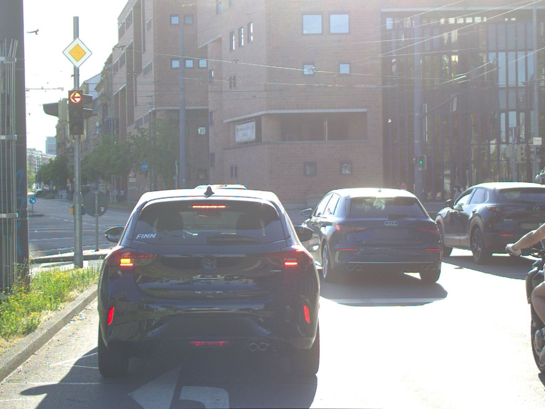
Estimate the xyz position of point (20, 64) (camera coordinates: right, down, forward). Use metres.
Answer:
(-2.95, -1.63, 13.67)

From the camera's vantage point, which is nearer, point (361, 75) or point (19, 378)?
point (19, 378)

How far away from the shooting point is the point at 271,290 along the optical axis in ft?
27.8

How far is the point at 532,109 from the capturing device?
245ft

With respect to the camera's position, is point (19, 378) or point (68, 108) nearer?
point (19, 378)

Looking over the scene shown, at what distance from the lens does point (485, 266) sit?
21602 millimetres

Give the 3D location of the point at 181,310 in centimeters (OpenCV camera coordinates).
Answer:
(-66, 76, 839)

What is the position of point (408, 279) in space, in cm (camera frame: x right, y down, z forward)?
(214, 118, 1844)

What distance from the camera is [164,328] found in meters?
8.44

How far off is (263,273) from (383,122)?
69.9 meters

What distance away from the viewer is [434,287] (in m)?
17.2

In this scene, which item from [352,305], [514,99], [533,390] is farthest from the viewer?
[514,99]

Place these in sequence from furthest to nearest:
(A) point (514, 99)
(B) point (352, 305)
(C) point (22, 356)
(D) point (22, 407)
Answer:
(A) point (514, 99), (B) point (352, 305), (C) point (22, 356), (D) point (22, 407)

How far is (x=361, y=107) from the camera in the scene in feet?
255

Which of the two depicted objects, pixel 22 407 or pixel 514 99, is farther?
pixel 514 99

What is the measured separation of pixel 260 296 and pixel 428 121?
62.3 metres

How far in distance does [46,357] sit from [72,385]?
1600mm

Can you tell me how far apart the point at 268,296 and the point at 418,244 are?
8.57 meters

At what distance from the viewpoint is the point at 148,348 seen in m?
8.45

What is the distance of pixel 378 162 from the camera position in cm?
7783

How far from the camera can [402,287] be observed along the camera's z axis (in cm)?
1714

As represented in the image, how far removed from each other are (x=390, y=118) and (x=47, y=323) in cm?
6746

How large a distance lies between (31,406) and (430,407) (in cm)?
273
